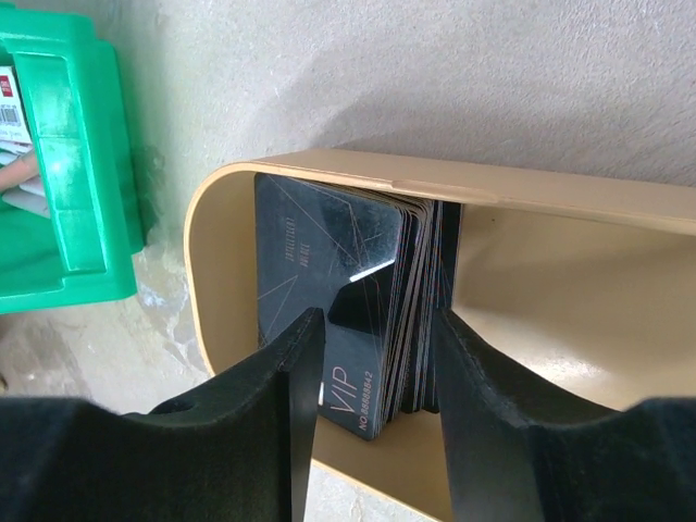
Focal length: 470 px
The left-right offset of the green bin at x=3, y=261 with respect to the end effector is 18 cm left.
The left/right displacement of the tan tray at x=647, y=287 relative to the tool tip is 7 cm right.
The gripper's remaining advance to be level with the green bin at x=3, y=261 is 6 cm.
